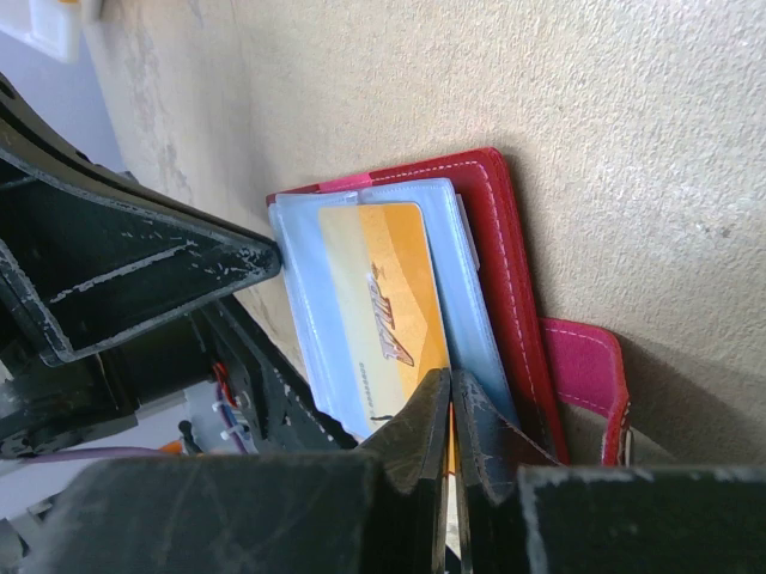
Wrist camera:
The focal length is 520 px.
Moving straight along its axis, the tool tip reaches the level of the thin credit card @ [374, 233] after 3.6 cm.
